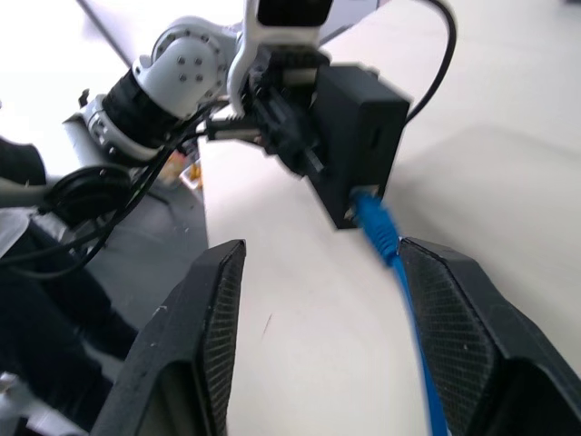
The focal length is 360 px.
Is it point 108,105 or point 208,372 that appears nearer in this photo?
point 208,372

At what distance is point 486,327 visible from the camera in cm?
6.0

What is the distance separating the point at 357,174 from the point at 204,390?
0.106 meters

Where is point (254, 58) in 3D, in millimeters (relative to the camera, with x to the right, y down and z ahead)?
(-18, -92, 205)

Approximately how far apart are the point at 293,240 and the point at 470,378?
254 mm

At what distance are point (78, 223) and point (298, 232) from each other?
0.187m

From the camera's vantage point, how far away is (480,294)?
6.6 cm

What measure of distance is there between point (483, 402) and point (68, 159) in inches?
12.24

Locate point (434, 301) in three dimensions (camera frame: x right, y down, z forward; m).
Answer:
(0.032, 0.018, 0.077)

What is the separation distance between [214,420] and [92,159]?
27.8cm

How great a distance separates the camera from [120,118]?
0.282m

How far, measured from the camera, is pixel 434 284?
77mm

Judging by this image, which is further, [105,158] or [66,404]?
[66,404]

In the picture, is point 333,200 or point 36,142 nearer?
point 333,200

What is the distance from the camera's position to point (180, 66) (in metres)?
0.256

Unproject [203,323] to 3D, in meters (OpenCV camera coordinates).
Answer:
(-0.014, 0.018, 0.062)

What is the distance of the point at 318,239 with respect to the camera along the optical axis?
303mm

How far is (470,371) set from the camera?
0.063 meters

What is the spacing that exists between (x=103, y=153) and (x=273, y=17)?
0.185 m

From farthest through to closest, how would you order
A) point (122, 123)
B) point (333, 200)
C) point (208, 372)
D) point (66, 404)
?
point (66, 404), point (122, 123), point (333, 200), point (208, 372)

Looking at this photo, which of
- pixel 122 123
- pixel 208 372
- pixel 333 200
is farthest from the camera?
pixel 122 123

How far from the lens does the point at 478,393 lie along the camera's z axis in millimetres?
61

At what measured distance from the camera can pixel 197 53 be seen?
0.254 metres
